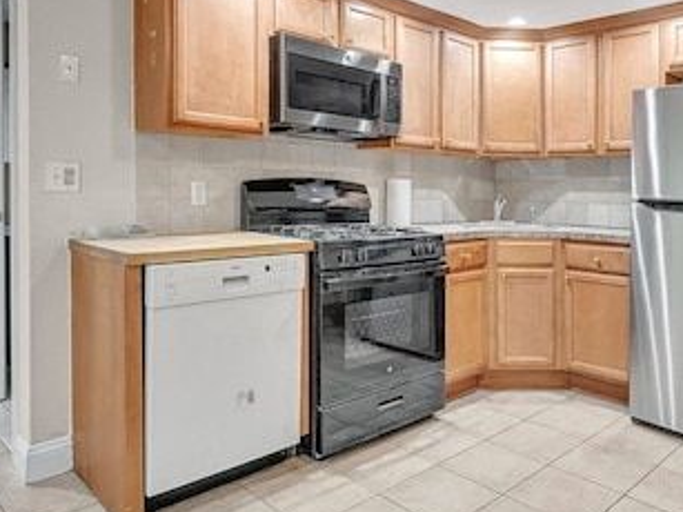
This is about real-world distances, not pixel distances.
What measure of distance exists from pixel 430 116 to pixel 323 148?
2.28ft

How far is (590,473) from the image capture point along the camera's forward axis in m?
2.46

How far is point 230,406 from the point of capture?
2.43 m

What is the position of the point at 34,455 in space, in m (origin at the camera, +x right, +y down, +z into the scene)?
(-1.19, 0.77, 2.64)

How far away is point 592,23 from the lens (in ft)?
11.2

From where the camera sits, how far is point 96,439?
8.08 feet

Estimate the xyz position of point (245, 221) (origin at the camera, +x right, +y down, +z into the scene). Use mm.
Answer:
(-459, -188, 3081)

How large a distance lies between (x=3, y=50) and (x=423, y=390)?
283 centimetres

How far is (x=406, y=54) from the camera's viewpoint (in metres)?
3.36

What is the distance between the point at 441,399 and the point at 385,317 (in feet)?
1.96

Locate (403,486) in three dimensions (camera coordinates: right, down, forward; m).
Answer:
(0.27, 0.91, 2.45)

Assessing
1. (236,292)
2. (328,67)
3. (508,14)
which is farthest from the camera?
(508,14)

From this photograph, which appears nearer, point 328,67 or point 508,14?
point 328,67

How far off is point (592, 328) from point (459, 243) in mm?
897

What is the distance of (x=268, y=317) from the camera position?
8.15ft

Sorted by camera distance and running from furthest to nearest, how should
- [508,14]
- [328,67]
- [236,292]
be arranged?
[508,14], [328,67], [236,292]

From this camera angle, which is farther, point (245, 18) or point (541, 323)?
point (541, 323)

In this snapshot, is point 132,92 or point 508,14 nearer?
point 132,92

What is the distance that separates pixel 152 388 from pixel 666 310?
7.45ft

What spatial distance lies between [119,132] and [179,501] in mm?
1530

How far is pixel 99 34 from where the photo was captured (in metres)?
2.61

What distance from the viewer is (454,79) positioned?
3640 mm

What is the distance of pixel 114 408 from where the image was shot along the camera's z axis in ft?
7.51
